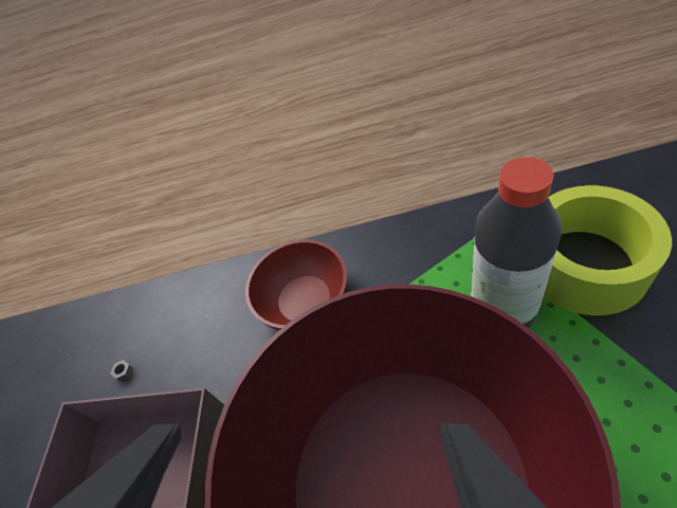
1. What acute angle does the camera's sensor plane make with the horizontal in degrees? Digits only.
38
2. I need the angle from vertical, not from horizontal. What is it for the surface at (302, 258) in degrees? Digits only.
34
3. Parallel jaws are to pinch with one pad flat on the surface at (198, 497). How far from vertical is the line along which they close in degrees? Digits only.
90
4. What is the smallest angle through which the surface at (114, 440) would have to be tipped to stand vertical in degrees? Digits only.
90
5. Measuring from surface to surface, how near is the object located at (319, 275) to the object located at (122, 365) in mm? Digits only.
129
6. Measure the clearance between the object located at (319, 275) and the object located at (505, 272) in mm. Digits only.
107
